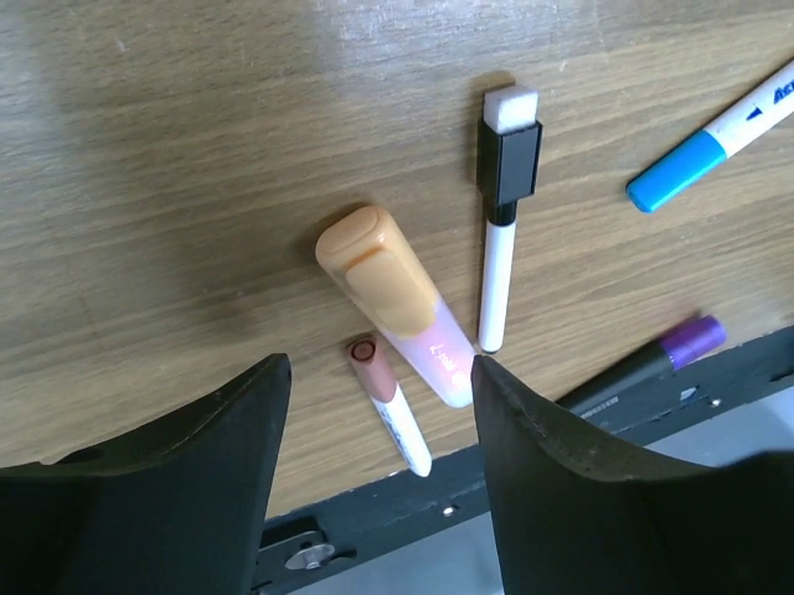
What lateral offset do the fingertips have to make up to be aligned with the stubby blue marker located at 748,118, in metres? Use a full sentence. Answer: The horizontal offset in the image from the tool tip to the stubby blue marker located at 748,118 is 0.121 m to the right.
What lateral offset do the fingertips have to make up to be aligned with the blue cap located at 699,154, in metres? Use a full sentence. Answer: The horizontal offset in the image from the tool tip to the blue cap located at 699,154 is 0.107 m to the right.
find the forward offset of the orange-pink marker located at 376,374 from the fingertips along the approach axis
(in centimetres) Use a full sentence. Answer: The approach depth from the fingertips to the orange-pink marker located at 376,374 is about 1.2 cm.
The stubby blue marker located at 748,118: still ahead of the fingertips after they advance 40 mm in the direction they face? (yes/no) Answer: Yes.
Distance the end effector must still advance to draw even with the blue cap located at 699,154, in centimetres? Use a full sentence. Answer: Projected onto the approach axis, the distance from the fingertips to the blue cap located at 699,154 comes to 6.1 cm.
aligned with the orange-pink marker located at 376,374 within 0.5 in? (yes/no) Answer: No.
